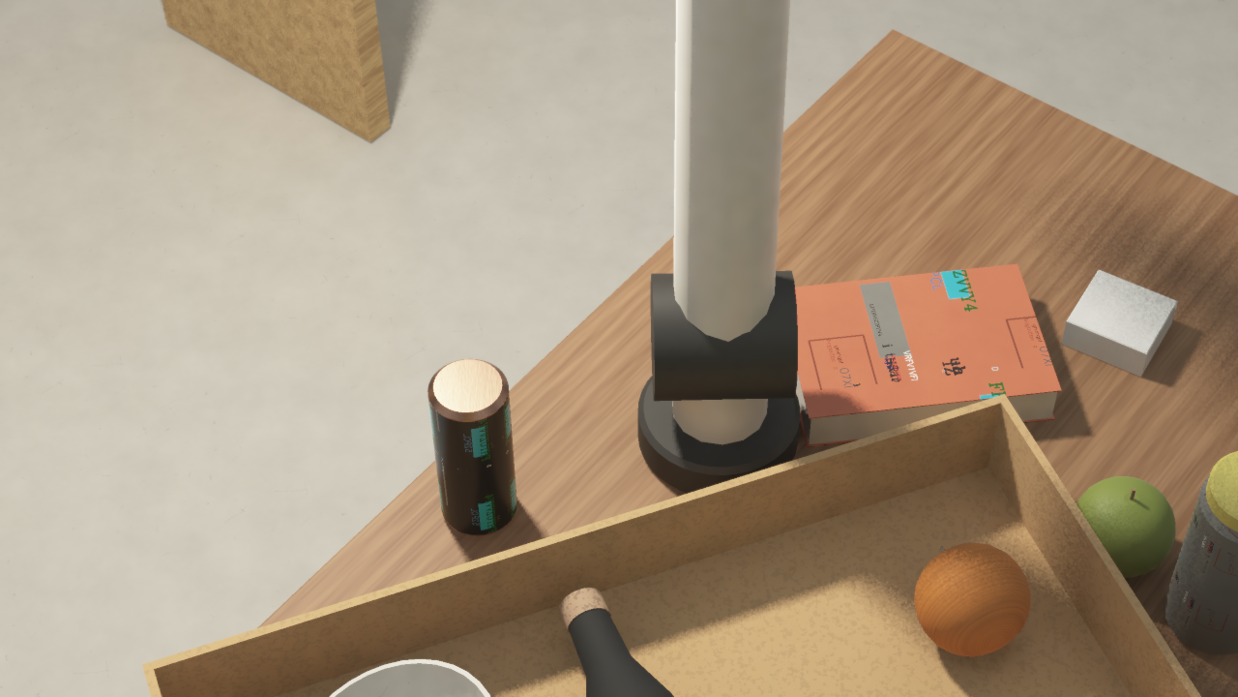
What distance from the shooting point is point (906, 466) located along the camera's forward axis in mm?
1473

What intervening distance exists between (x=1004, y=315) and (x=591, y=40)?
1.324m

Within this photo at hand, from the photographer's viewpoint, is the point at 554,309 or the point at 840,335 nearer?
the point at 840,335

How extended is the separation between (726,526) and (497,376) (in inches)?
7.43

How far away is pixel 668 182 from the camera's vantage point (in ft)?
8.599

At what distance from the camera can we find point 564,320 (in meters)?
2.474

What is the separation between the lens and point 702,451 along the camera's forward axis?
4.868ft

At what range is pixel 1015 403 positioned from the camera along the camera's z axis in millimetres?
1526

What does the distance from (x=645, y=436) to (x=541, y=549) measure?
0.490 ft

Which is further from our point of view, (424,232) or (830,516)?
(424,232)

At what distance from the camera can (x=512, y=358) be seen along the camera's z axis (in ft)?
7.996

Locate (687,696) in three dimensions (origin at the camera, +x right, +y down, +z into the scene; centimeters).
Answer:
(4.4, 22.7, 139.2)

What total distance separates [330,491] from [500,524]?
0.872 m

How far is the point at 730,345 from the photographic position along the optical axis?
4.625ft

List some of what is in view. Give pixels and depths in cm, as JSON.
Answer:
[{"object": "can", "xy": [473, 445], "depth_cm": 140.1}]

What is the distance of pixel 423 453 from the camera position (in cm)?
234.9

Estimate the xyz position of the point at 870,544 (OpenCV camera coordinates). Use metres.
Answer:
(0.173, 0.135, 1.470)

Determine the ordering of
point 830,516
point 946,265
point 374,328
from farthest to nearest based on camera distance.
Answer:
point 374,328
point 946,265
point 830,516
